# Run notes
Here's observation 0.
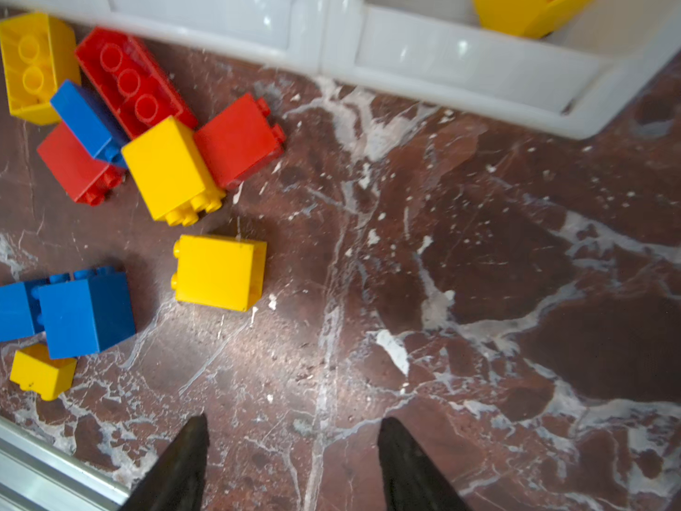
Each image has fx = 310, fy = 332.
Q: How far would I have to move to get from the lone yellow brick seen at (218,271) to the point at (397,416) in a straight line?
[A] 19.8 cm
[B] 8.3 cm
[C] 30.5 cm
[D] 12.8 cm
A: D
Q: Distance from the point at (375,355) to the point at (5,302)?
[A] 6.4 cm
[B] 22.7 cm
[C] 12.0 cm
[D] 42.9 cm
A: B
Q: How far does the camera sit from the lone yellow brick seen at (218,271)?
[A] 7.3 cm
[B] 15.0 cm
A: B
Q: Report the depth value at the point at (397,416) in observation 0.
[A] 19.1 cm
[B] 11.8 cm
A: A
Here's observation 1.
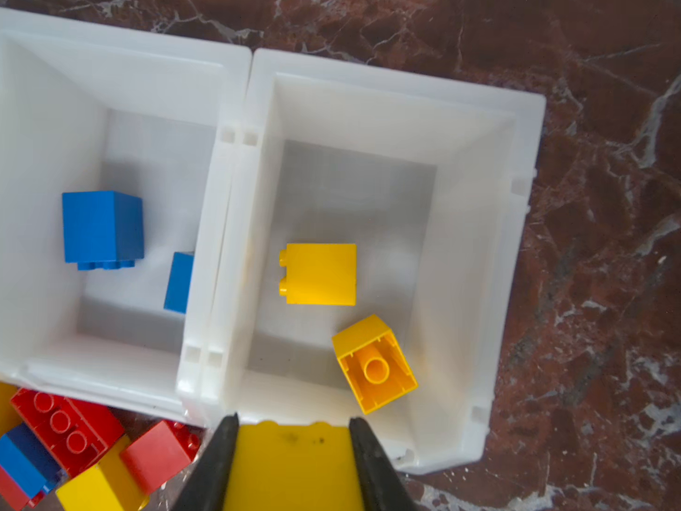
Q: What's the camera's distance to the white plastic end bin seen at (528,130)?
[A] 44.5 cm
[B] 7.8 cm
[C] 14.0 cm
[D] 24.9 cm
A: C
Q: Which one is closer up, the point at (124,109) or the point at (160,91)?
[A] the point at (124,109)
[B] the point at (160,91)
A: B
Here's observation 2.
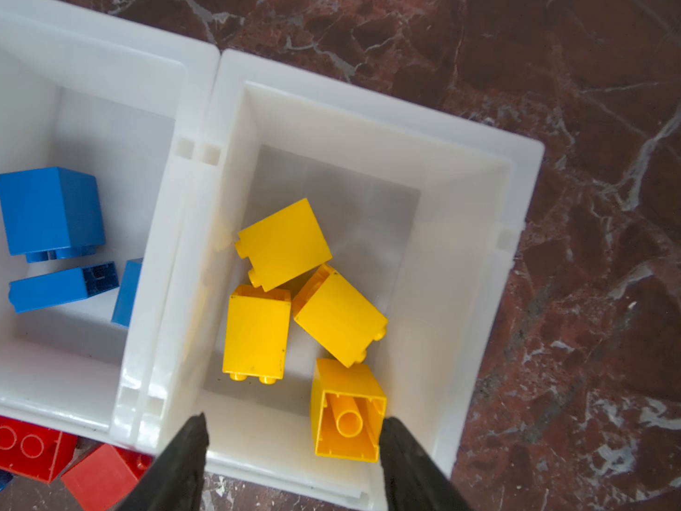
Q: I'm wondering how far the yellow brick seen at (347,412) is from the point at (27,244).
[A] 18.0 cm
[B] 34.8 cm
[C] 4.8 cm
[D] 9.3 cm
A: A
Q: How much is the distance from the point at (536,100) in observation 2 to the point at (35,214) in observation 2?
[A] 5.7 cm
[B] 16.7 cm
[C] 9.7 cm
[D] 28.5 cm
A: D
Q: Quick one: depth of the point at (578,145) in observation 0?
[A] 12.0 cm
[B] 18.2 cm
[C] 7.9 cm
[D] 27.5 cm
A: B
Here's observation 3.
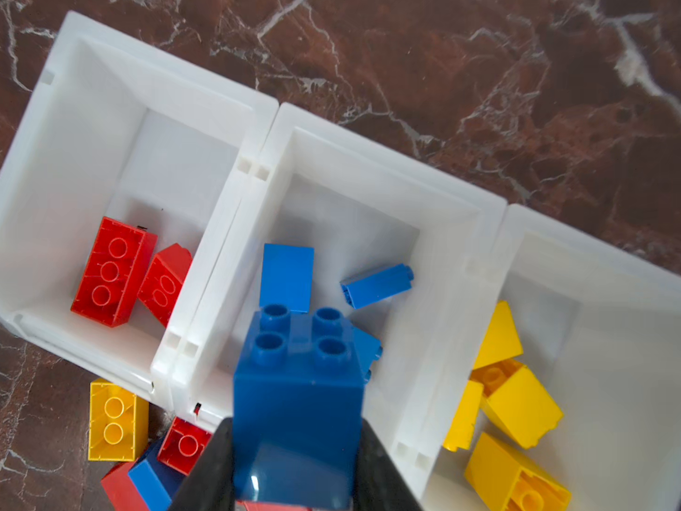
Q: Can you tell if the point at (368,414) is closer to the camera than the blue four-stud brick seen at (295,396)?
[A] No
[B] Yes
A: A
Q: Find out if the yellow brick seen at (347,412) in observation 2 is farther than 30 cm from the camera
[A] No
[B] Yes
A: A
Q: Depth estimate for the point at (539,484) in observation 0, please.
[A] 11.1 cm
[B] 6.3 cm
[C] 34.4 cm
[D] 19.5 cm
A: D
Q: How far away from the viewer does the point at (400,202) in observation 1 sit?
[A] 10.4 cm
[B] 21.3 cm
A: B
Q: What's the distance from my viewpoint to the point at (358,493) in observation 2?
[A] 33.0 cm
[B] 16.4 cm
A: B
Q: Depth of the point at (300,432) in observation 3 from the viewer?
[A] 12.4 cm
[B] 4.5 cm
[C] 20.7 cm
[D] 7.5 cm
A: D
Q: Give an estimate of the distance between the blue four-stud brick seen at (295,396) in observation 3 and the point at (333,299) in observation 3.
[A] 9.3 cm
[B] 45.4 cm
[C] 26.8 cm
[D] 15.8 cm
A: D
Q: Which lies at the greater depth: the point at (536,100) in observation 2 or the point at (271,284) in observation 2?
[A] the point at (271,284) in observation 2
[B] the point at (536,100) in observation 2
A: B
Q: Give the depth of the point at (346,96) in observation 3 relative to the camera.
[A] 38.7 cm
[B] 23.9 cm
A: B
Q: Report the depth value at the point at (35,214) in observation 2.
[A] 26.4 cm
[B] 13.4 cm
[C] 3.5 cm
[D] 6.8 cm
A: B
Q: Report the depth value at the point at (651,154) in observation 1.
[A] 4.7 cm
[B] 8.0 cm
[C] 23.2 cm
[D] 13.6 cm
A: C
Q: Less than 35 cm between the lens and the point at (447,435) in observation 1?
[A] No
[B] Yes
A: B
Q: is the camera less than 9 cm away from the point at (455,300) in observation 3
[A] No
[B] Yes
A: A
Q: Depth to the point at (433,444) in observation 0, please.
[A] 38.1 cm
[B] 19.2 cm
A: B
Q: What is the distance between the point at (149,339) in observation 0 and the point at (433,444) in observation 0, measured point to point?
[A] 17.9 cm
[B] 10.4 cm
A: A
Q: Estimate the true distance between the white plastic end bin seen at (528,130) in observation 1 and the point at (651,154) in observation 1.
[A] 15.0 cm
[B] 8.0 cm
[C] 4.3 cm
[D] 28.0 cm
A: A
